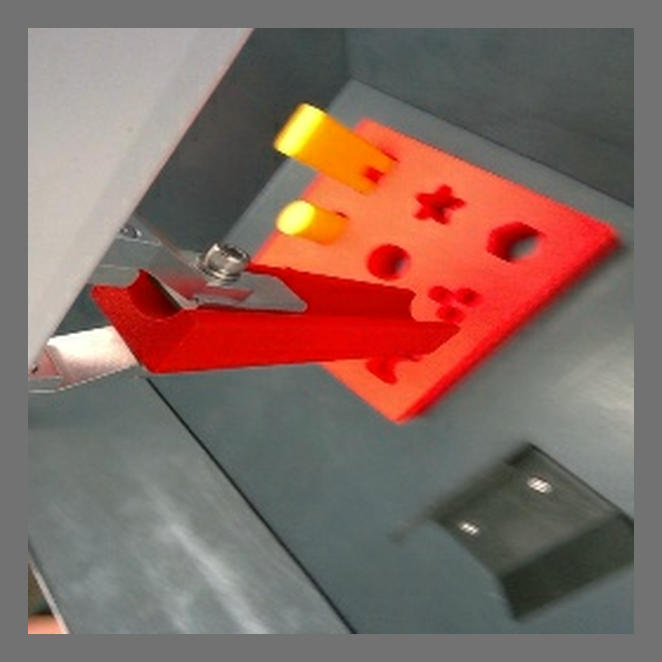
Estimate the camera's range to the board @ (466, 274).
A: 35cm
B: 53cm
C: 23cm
A
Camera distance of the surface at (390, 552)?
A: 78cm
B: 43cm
B
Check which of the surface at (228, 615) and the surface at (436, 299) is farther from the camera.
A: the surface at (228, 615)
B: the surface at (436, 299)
A
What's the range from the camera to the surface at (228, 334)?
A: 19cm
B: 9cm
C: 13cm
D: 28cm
C
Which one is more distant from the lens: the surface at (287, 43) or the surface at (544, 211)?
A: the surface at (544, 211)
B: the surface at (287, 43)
B
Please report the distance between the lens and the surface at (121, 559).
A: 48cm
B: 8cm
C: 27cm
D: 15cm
A
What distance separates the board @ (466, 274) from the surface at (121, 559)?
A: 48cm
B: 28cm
A
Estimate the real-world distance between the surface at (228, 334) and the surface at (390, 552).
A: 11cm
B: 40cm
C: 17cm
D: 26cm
B
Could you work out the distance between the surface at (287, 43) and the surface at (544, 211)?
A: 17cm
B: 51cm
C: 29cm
C
